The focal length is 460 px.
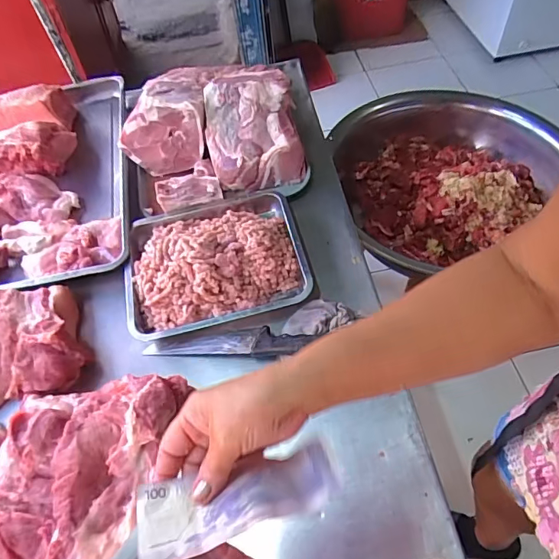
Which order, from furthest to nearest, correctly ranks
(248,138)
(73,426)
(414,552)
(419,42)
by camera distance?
(419,42), (248,138), (73,426), (414,552)

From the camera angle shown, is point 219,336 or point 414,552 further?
point 219,336

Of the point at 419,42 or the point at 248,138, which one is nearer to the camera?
the point at 248,138

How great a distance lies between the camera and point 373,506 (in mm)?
588

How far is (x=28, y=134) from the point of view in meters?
0.96

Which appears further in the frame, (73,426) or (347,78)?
(347,78)

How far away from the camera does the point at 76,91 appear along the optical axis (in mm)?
1124

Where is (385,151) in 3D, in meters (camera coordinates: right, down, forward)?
(0.282, -0.342, 1.223)

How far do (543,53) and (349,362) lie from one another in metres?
2.51

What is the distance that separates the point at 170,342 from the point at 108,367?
0.11 m

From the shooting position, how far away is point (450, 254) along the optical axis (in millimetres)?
971

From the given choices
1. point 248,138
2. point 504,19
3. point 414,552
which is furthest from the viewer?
point 504,19

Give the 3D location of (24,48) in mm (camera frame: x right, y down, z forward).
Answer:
(-648, -586, 1198)

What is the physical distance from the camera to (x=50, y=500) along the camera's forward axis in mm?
578

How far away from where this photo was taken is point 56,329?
0.71 m

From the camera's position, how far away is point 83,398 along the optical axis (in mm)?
665

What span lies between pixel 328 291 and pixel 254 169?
29.5 centimetres

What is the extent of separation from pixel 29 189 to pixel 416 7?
2.36 m

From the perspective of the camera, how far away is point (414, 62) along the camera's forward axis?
7.672 feet

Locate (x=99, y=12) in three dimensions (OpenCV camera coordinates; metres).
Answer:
(-0.759, -1.128, 1.990)

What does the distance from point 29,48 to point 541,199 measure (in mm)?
1328

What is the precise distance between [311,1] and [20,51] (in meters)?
1.38

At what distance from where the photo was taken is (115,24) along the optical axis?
7.018 ft
